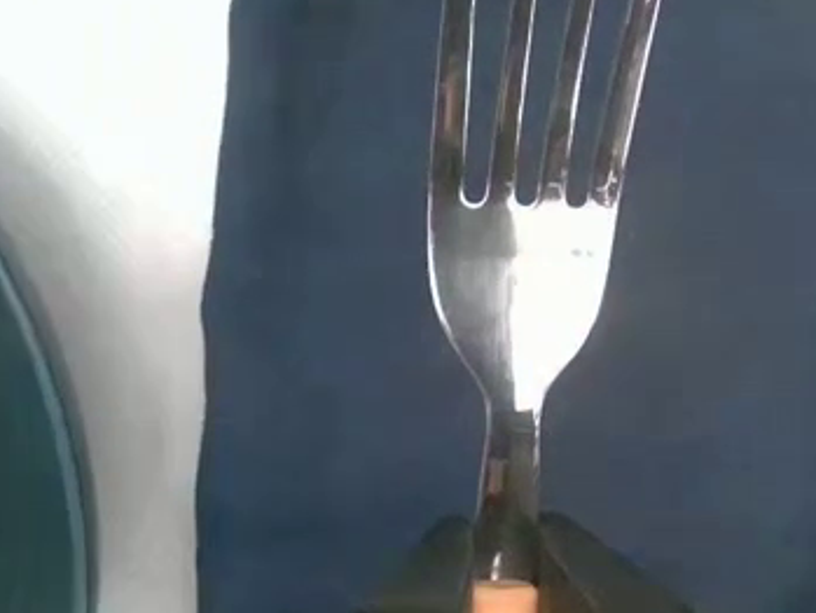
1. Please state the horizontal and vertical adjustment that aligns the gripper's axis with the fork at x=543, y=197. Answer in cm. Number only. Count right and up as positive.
(0.6, 4.6)
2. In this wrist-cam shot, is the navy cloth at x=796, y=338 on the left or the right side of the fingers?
right
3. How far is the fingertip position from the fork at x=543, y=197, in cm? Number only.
4.9
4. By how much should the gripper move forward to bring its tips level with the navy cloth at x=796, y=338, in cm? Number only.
3.3
